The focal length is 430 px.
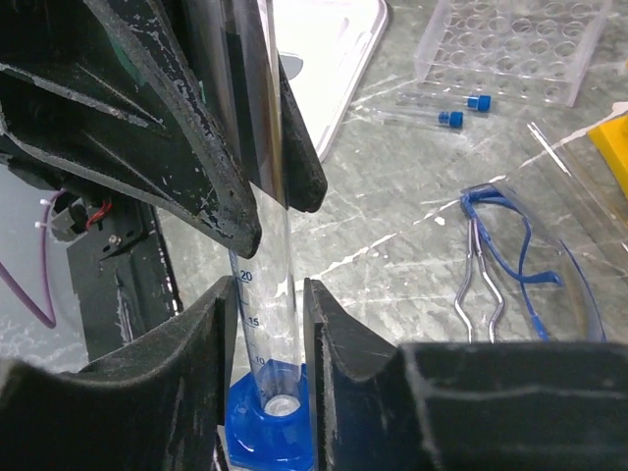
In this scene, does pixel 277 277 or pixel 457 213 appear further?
pixel 457 213

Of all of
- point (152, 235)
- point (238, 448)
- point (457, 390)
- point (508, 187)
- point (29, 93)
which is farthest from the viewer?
point (152, 235)

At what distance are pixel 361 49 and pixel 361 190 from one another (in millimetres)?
151

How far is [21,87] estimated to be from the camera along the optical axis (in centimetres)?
10.8

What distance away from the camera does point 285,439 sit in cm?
16.1

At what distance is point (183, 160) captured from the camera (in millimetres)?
108

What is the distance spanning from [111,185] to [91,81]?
0.028m

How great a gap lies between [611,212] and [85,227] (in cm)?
52.3

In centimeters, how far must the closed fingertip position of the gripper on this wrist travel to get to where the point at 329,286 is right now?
23.3

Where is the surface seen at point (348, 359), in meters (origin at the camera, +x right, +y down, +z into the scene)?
(0.006, 0.022, 0.076)

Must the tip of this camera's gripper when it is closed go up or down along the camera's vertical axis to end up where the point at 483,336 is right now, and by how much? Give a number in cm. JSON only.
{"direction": "down", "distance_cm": 5.7}

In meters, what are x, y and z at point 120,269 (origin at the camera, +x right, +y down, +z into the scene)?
(-0.216, 0.038, 0.459)

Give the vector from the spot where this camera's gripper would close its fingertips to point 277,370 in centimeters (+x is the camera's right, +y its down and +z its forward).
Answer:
(0.2, 3.0, 0.1)

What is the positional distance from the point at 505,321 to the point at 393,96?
22.9 cm

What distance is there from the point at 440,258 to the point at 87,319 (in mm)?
373

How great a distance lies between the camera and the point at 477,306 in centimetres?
33.3

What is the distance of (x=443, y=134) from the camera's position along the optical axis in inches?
15.27

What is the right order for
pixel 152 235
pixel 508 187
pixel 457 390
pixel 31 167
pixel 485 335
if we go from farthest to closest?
pixel 152 235 → pixel 31 167 → pixel 508 187 → pixel 485 335 → pixel 457 390

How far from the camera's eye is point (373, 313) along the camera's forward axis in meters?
0.358

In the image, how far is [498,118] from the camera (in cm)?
37.5

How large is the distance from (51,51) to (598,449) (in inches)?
5.28

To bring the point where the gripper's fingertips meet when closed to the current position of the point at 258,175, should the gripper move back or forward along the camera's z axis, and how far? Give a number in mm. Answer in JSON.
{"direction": "back", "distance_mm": 41}

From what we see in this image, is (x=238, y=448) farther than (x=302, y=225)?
No

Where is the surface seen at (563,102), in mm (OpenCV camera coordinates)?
(205, -110, 360)

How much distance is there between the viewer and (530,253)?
13.11 inches

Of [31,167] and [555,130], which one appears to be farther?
[31,167]

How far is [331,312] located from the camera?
0.106m
